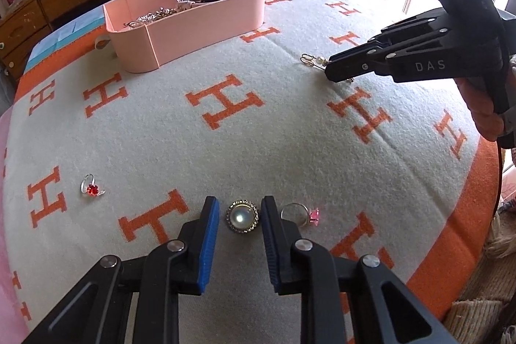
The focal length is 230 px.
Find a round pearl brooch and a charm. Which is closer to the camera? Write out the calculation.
Round pearl brooch: at (242, 217), depth ≈ 12.5 cm
Charm: at (310, 60), depth ≈ 20.2 cm
Compare the depths: 12.5 < 20.2
Closer: round pearl brooch
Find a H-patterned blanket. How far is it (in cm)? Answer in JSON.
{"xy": [283, 138], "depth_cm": 15.6}
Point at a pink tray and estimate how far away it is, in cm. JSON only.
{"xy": [210, 14], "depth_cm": 19.0}
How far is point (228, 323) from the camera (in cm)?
9.3
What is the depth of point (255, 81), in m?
0.187
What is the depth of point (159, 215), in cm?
12.8
